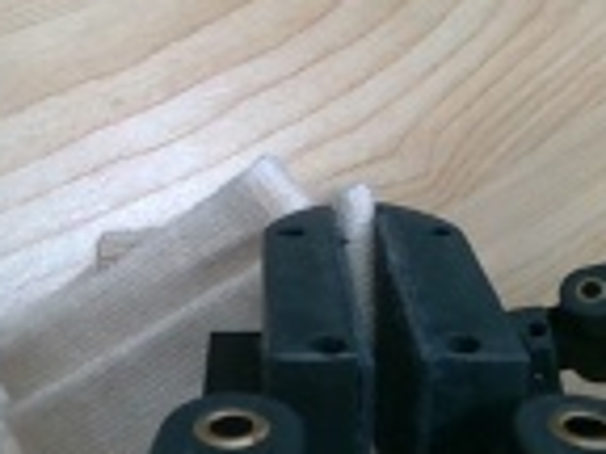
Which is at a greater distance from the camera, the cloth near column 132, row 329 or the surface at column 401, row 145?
The surface at column 401, row 145
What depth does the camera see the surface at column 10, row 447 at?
5.8 inches
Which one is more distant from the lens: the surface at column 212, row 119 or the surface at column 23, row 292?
The surface at column 212, row 119
